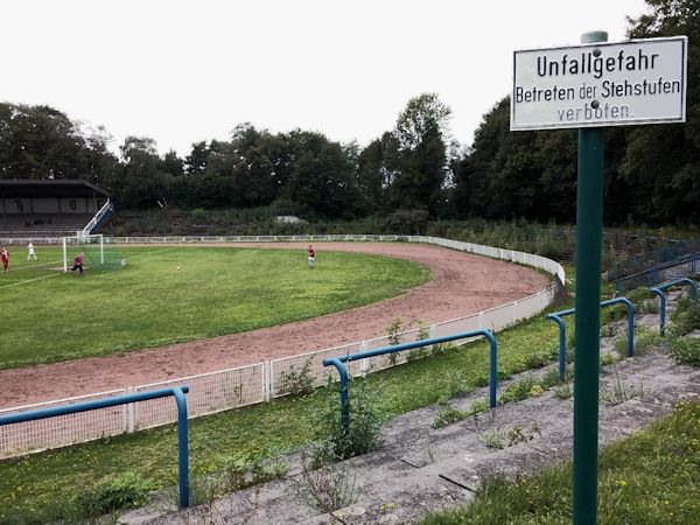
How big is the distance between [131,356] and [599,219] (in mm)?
15489

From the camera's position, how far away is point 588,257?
9.32 ft

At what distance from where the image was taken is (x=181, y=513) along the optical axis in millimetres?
4789

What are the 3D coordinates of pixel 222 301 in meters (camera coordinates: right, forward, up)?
(-5.70, 24.33, -1.74)

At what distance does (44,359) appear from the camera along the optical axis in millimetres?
15500

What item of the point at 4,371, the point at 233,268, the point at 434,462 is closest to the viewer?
the point at 434,462

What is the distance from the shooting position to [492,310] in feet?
54.7

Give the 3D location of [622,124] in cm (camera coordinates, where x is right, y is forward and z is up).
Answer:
(141, 282, 71)

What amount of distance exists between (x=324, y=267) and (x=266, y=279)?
6.42 m

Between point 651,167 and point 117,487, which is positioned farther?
point 651,167

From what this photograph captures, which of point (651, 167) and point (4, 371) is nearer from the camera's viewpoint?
point (4, 371)

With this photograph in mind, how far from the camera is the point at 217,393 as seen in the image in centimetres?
1120

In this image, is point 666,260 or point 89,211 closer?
point 666,260

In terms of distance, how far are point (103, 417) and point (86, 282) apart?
72.2 ft

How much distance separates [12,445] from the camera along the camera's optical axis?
9055 mm

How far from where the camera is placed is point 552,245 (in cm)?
3884

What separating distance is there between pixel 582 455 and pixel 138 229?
75.9m

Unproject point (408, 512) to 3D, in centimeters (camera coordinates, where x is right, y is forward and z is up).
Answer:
(48, 442, -203)

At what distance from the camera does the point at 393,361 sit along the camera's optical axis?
13680 millimetres

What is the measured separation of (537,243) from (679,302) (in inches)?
1022

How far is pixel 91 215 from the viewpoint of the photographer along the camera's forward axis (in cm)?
7794

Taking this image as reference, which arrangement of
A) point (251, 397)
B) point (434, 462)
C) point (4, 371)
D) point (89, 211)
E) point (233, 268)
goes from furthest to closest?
point (89, 211) → point (233, 268) → point (4, 371) → point (251, 397) → point (434, 462)

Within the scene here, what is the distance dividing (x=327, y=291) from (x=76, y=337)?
11968 millimetres
